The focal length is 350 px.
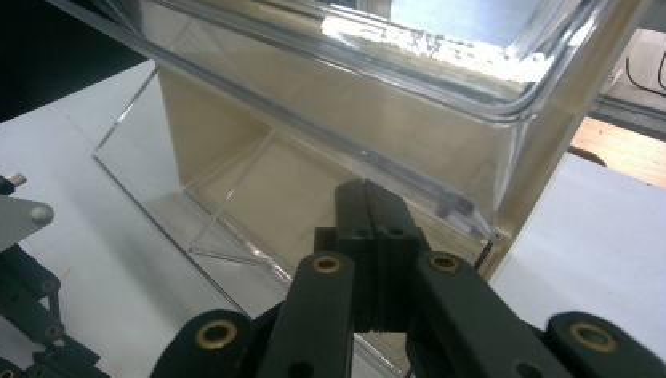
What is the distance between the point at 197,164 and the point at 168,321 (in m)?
0.144

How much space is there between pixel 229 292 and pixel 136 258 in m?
0.090

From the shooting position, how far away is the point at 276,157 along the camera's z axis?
34.8 centimetres

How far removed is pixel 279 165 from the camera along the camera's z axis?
0.340m

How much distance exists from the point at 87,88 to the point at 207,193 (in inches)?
11.99

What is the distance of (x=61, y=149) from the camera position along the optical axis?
0.386 metres

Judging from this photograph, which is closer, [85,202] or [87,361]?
[87,361]

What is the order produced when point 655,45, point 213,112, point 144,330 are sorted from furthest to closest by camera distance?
point 655,45
point 213,112
point 144,330

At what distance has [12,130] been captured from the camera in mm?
416

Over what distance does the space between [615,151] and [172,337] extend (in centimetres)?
43.8

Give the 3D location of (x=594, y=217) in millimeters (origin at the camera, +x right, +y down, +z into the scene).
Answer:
(211, 23, 279)

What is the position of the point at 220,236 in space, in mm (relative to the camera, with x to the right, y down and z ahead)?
(-94, 39, 290)

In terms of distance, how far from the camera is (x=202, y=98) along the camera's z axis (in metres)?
0.298

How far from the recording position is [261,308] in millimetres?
245

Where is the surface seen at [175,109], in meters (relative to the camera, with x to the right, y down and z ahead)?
(-0.130, -0.065, 0.286)

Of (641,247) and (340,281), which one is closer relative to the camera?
(340,281)

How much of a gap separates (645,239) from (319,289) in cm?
31.0

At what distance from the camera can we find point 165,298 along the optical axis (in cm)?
25.6

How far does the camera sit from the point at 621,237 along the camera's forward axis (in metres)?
0.264

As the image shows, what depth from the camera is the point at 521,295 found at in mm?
239

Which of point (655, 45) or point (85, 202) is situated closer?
point (85, 202)

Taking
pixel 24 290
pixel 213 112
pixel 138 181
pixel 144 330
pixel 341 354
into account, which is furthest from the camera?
pixel 138 181

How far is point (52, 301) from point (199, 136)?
170 mm
